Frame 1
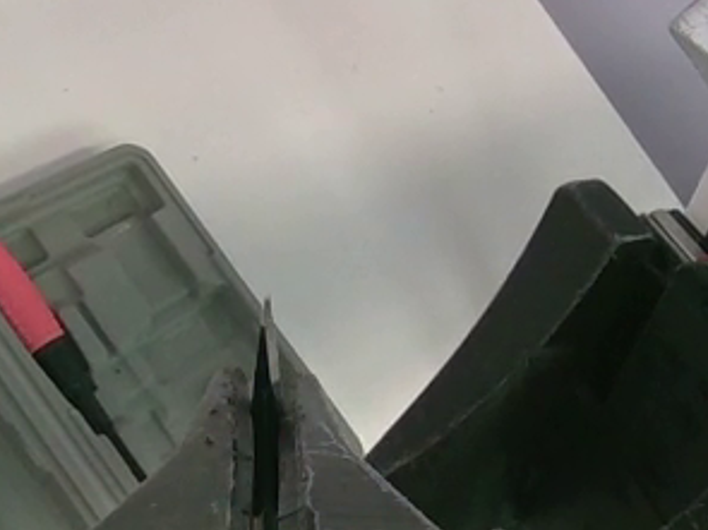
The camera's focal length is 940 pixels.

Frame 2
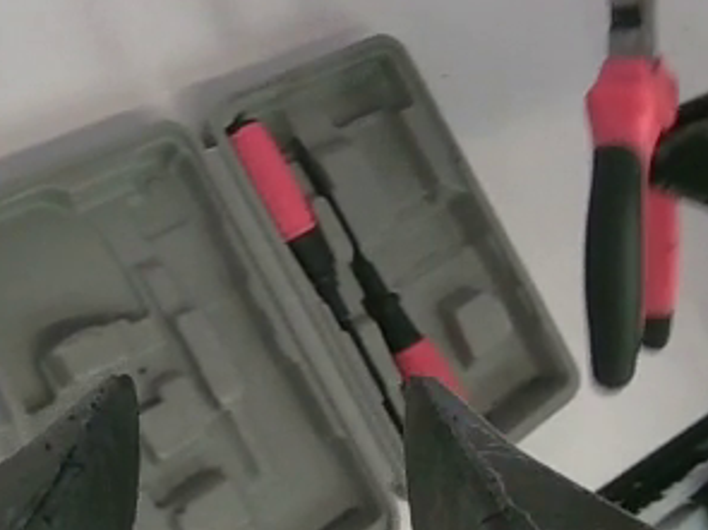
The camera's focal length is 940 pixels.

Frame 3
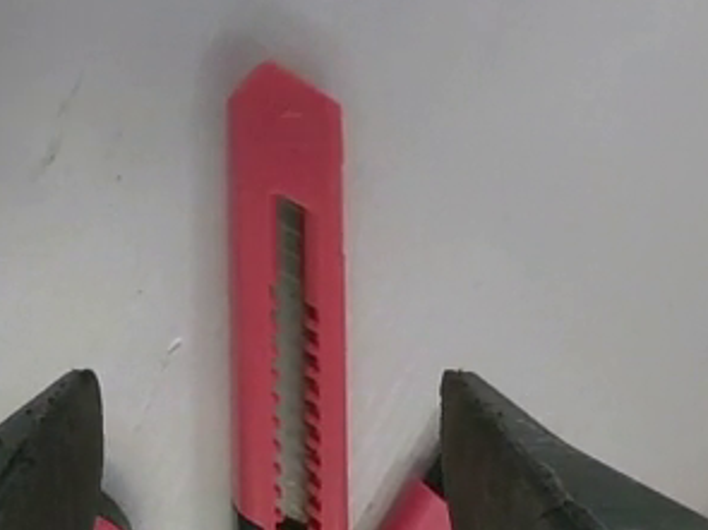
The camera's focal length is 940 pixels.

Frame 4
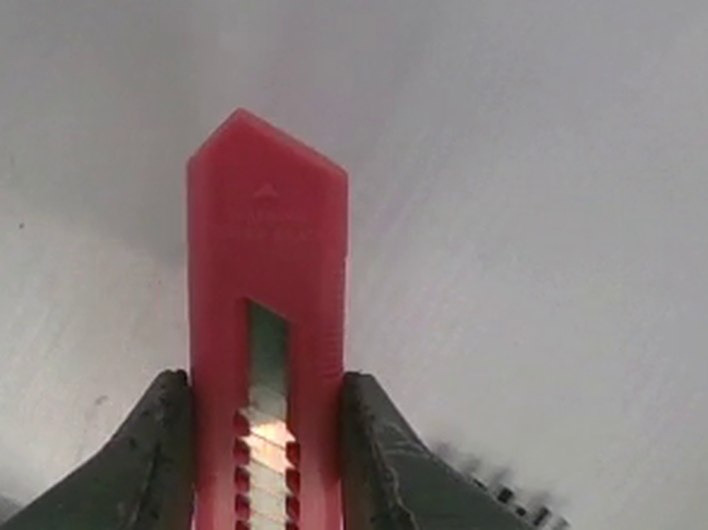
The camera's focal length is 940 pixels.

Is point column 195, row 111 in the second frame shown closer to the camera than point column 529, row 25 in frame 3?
No.
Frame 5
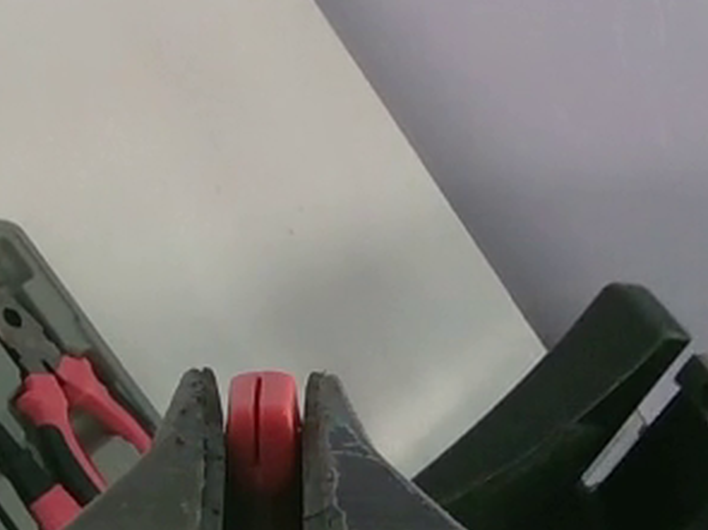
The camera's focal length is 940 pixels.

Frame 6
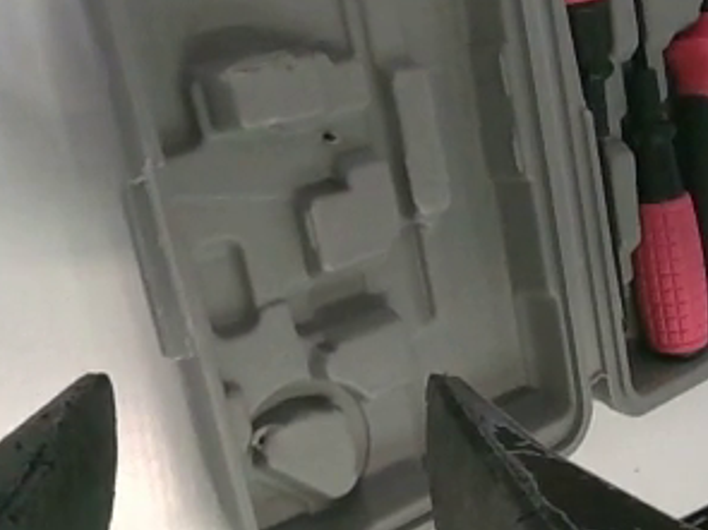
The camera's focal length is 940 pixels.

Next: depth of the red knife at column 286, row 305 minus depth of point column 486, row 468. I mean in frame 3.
7.1 cm.
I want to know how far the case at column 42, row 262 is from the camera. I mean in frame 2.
35.9 cm.
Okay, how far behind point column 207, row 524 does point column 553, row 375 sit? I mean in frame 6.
4.3 cm.
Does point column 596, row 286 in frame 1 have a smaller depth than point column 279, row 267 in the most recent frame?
Yes.
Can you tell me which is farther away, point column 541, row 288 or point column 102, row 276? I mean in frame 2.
Point column 541, row 288.
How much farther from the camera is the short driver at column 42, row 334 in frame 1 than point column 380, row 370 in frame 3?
18.9 cm.
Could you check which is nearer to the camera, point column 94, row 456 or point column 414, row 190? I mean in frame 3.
Point column 94, row 456.
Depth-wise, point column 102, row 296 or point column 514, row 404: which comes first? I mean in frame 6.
Point column 102, row 296.
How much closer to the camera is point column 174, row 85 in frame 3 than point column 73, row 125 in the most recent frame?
4.0 cm.
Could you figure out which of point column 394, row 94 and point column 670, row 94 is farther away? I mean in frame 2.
Point column 394, row 94.
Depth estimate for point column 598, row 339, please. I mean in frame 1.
19.6 cm.
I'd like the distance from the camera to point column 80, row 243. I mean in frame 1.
44.1 cm.
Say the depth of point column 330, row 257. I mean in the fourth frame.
13.6 cm.
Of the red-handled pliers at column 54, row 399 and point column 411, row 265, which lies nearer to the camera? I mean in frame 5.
The red-handled pliers at column 54, row 399.
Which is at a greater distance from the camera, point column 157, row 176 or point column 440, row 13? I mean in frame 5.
Point column 440, row 13.
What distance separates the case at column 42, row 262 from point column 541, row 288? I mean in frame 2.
26.5 cm.
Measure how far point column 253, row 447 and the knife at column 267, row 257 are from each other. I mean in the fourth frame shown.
3.1 cm.
